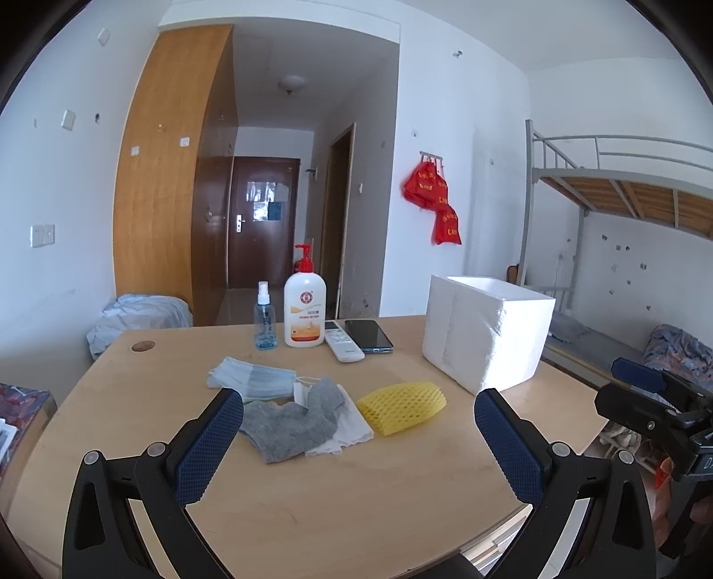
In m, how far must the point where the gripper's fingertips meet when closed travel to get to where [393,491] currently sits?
0.17

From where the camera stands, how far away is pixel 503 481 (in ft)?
0.74

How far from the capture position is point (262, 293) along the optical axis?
0.49 m

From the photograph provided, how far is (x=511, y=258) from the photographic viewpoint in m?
2.32

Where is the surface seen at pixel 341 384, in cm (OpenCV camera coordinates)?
(-2.7, 11.6, 41.9)

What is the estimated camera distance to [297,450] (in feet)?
0.85

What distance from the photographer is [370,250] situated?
6.663 ft

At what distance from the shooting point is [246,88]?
6.792 ft

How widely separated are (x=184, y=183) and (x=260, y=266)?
2.74m

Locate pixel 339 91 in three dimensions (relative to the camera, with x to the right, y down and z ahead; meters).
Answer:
(-0.203, -2.393, 2.301)

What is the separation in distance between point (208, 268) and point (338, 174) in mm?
1760

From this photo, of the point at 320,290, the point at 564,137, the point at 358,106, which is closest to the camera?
the point at 320,290

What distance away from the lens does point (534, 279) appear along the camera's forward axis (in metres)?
2.29

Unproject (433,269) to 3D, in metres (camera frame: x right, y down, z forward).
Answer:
(0.570, -0.309, 2.003)

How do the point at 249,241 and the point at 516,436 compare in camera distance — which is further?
the point at 249,241

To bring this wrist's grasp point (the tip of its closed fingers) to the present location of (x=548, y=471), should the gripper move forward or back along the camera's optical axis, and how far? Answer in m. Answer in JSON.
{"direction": "back", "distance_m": 0.075}

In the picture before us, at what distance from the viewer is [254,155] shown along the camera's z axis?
3.44 m

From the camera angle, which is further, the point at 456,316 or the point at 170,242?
the point at 170,242

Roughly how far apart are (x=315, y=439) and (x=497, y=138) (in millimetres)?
2675

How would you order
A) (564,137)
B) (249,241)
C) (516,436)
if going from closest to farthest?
(516,436) → (564,137) → (249,241)

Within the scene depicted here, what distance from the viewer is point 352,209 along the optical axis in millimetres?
2326

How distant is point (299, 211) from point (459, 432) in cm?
415.5

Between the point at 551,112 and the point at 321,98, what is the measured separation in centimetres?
252.3

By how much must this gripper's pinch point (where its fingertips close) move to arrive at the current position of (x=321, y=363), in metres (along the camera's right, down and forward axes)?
(-0.065, 0.059, 0.347)

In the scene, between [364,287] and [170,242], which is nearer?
[170,242]

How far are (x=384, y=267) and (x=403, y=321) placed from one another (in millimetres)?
1163

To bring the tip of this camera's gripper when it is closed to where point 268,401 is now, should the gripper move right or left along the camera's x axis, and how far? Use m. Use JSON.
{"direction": "left", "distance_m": 0.118}
